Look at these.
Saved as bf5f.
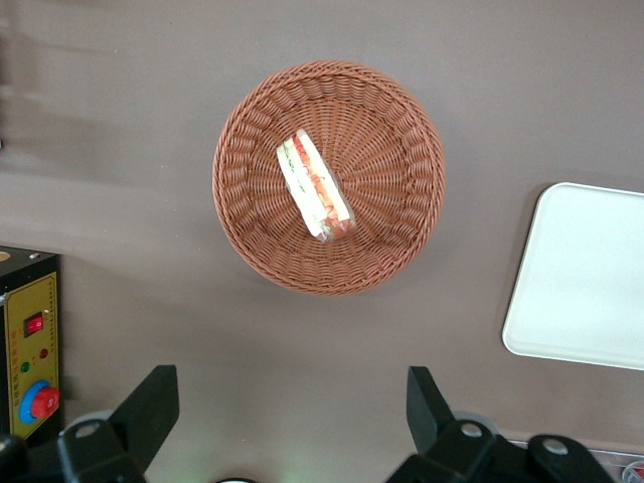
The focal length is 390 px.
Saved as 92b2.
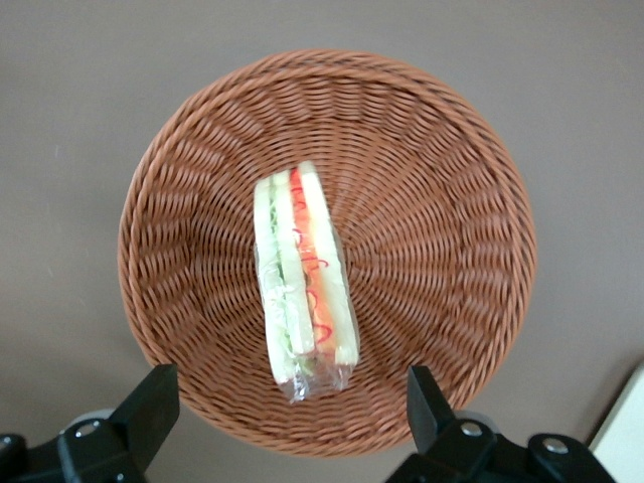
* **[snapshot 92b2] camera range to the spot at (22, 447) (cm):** 10.5
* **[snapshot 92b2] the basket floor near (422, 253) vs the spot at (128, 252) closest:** spot at (128, 252)
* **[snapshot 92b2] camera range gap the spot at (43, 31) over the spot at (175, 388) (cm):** 14.6
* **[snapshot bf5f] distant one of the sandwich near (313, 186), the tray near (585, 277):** tray
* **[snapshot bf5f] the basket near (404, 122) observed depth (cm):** 49.0
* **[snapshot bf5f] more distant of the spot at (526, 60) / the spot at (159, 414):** spot at (526, 60)
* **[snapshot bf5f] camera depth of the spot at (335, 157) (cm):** 51.6
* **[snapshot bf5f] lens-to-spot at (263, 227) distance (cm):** 54.8
